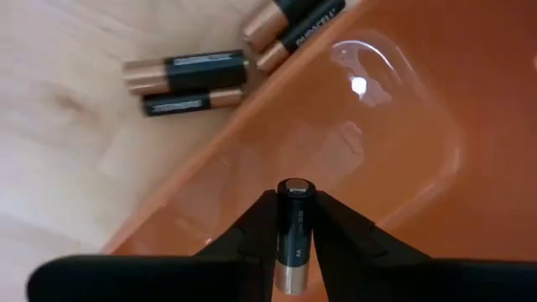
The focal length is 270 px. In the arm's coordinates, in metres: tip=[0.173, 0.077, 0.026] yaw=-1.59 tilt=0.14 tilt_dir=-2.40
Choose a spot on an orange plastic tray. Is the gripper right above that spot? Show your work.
Orange plastic tray: at (403, 126)
Where the gripper would land: (295, 199)
Offset right in the picture ≈ 0.067 m
Offset up in the picture ≈ 0.013 m
Picture right, in the arm's axes = (cos(yaw), sin(yaw)) = (cos(-1.59), sin(-1.59)) = (-0.019, -1.000)
Picture up, in the arm's axes = (-sin(yaw), cos(yaw)) = (1.000, -0.019)
Move = offset right × picture right + offset up × picture up = 0.067 × (-0.019, -1.000) + 0.013 × (1.000, -0.019) = (0.012, -0.067) m
Target = tip + move = (0.173, 0.077) + (0.012, -0.067) = (0.185, 0.010) m
Distance to move = √(0.012² + (-0.067)²) = 0.068 m
Lined up (within 0.02 m)? 0.068 ≥ 0.02, so no
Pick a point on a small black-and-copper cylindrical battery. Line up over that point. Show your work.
Small black-and-copper cylindrical battery: at (294, 226)
Where the gripper would land: (295, 199)
Offset right in the picture ≈ -0.004 m
Offset up in the picture ≈ 0.002 m
Picture right, in the arm's axes = (cos(yaw), sin(yaw)) = (cos(-1.59), sin(-1.59)) = (-0.019, -1.000)
Picture up, in the arm's axes = (-sin(yaw), cos(yaw)) = (1.000, -0.019)
Move = offset right × picture right + offset up × picture up = -0.004 × (-0.019, -1.000) + 0.002 × (1.000, -0.019) = (0.002, 0.004) m
Target = tip + move = (0.173, 0.077) + (0.002, 0.004) = (0.175, 0.081) m
Distance to move = √(0.002² + 0.004²) = 0.004 m
Lined up to begin with (within 0.02 m)? 0.004 < 0.02, so yes
